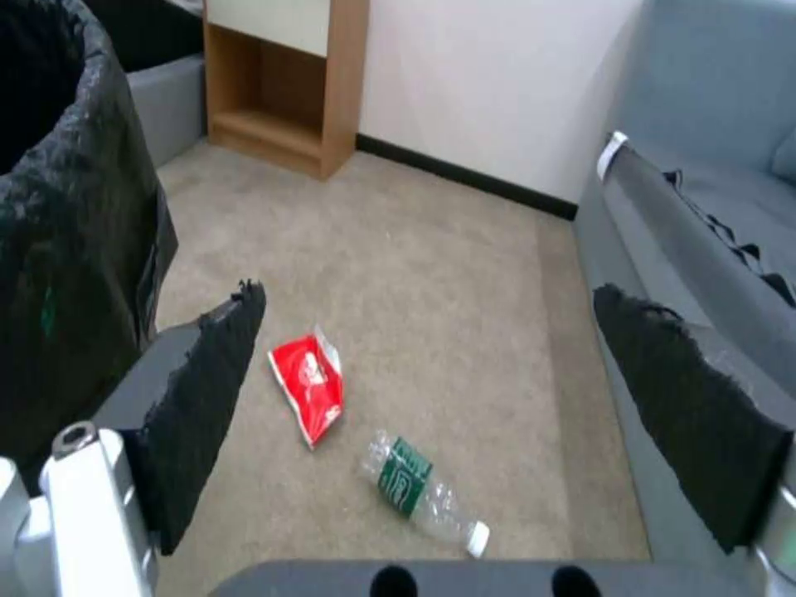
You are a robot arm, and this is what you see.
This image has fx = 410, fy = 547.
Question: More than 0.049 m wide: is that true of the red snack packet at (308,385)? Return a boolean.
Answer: True

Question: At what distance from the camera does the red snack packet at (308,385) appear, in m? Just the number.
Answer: 0.619

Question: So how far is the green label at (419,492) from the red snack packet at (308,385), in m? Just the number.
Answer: 0.211

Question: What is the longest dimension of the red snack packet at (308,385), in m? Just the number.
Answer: 0.146

